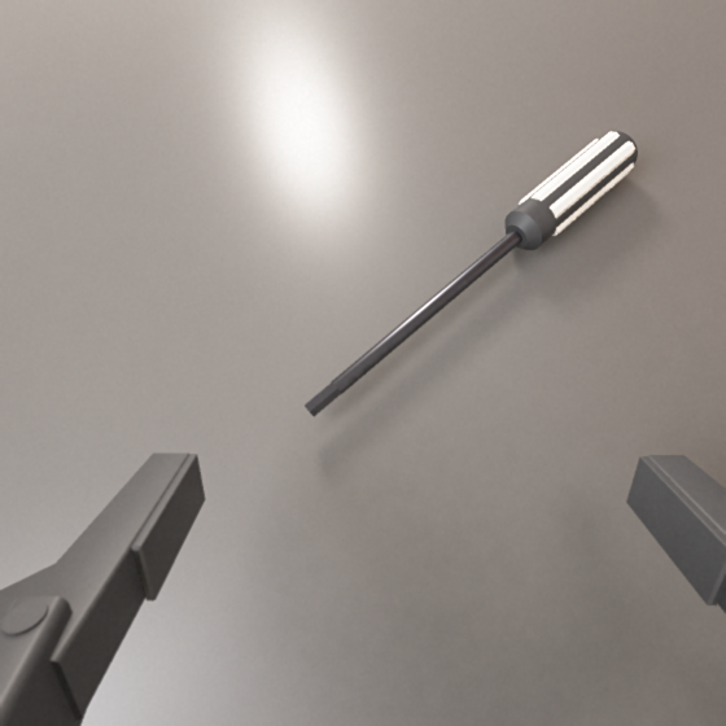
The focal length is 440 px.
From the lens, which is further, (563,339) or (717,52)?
(717,52)

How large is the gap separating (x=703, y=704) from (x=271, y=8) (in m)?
0.31

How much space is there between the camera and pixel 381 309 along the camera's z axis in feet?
0.47

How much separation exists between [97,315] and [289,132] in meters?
0.10

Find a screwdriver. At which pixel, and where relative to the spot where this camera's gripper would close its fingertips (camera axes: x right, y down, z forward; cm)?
(521, 234), offset (3.8, -6.4, 4.5)

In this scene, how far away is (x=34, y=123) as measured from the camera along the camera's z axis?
0.684 feet

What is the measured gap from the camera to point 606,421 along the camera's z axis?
0.390 feet

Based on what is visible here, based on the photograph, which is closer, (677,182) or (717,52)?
(677,182)

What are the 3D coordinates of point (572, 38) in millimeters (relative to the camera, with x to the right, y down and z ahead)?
(90, -139, 189)

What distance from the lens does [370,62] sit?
7.79 inches

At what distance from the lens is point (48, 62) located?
0.23 metres

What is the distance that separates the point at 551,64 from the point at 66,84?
0.23m

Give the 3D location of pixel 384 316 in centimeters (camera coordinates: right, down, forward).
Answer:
(0.7, -1.5, 14.1)

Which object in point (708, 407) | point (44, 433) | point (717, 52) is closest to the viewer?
point (708, 407)

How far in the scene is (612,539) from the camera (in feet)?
0.35

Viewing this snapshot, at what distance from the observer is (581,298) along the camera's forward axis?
13.5cm

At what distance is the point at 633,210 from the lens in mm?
147

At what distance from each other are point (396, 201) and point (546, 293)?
63 mm
